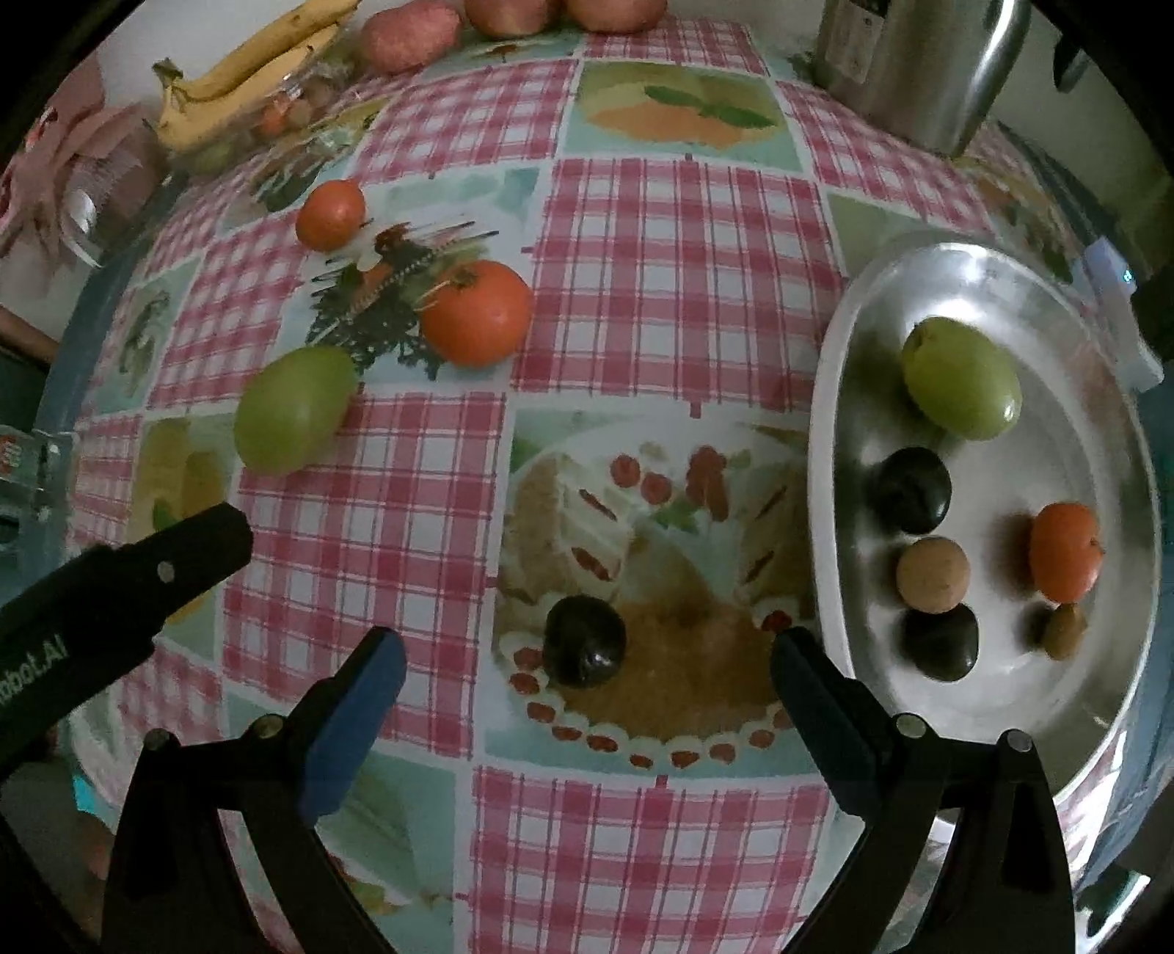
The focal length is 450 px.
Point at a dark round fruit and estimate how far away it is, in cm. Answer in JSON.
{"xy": [585, 643], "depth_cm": 11.3}
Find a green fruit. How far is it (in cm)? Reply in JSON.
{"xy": [291, 412], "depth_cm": 12.2}
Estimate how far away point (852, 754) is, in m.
0.064
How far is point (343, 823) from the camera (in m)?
0.124
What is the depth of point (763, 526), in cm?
13.1
